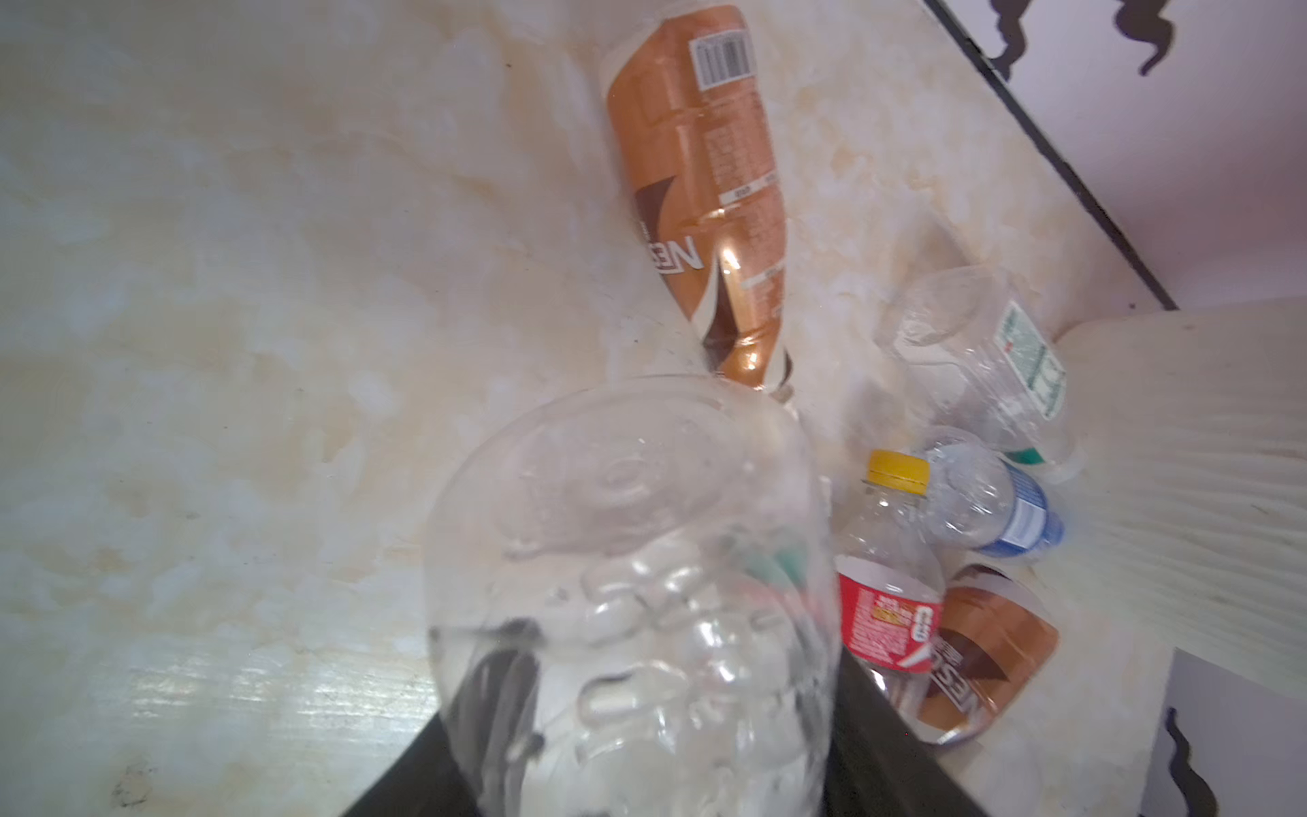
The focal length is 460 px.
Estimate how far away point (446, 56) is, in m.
0.175
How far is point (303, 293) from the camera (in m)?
0.160
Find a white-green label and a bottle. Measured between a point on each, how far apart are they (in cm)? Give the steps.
White-green label: pixel (1032, 359), depth ~ 24.7 cm
Bottle: pixel (887, 566), depth ~ 22.4 cm
Offset across the image ~ 13.2 cm
Depth offset = 24.7 - 22.4 = 2.3 cm
Total distance = sqrt(offset across the image**2 + depth offset**2) = sqrt(13.2**2 + 2.3**2) = 13.4 cm
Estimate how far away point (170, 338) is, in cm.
14.6
